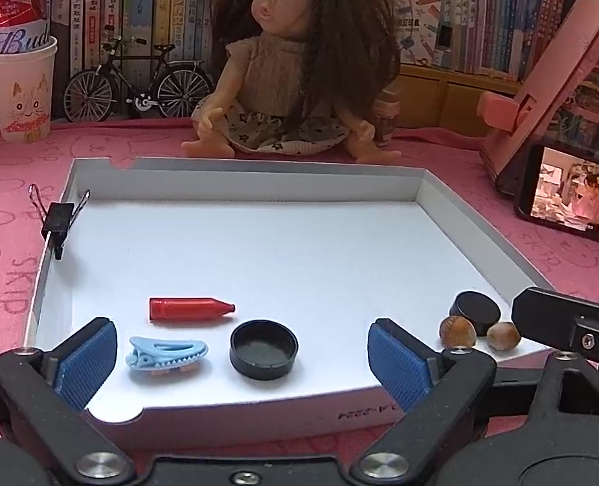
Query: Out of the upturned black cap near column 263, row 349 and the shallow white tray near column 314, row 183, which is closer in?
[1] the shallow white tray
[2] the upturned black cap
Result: [2] the upturned black cap
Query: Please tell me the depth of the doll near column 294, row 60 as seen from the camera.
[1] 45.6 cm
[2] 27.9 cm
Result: [1] 45.6 cm
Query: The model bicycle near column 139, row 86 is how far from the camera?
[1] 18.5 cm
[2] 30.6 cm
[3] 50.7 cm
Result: [3] 50.7 cm
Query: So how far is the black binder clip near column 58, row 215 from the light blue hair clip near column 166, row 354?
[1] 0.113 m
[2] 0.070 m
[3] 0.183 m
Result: [1] 0.113 m
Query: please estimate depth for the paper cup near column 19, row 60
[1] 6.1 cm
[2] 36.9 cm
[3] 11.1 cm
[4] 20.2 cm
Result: [2] 36.9 cm
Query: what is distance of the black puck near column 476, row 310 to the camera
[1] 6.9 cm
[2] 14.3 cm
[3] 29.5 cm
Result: [3] 29.5 cm
